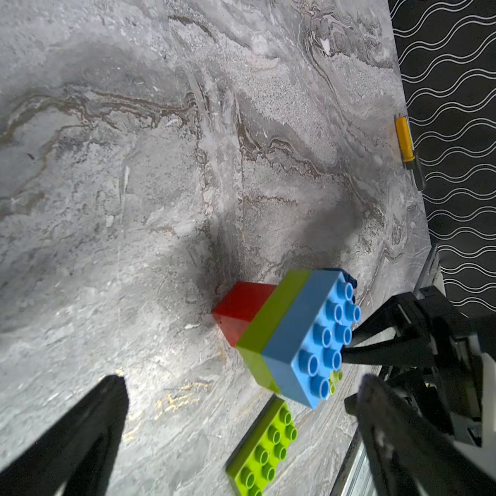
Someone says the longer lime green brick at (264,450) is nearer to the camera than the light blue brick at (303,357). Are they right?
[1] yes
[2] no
[2] no
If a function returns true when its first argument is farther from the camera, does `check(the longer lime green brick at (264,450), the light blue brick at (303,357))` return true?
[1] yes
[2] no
[1] yes
